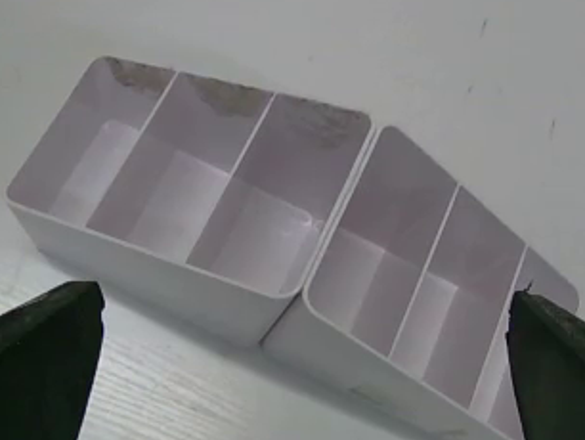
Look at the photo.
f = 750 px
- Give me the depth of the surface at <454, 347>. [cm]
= 41.0
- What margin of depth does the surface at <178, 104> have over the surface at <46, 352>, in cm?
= 26.0
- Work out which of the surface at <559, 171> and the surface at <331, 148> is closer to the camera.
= surface at <331, 148>
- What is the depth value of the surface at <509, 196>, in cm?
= 48.7
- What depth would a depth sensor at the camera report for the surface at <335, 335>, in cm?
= 31.6
